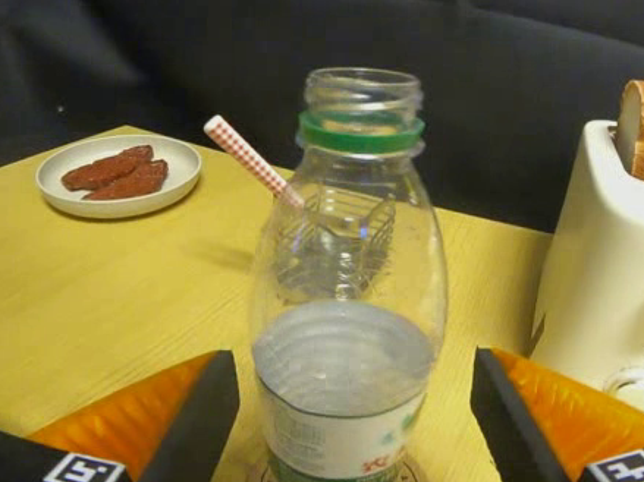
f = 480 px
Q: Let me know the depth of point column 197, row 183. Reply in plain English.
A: Looking through the camera, point column 197, row 183 is about 55.4 cm away.
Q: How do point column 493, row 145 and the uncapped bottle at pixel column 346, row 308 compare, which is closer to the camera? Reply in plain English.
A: In this photo, of point column 493, row 145 and the uncapped bottle at pixel column 346, row 308, the one closer to the camera is the uncapped bottle at pixel column 346, row 308.
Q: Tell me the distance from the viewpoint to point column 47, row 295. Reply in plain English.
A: From the lens, point column 47, row 295 is about 35.2 cm away.
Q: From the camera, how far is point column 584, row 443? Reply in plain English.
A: The z-distance from the camera to point column 584, row 443 is 9.0 cm.
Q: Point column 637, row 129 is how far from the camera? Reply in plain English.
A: Along the camera's viewing axis, point column 637, row 129 is 23.9 cm out.
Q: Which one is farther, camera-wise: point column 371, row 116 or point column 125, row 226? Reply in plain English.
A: Depth comparison of point column 371, row 116 and point column 125, row 226: the farther is point column 125, row 226.
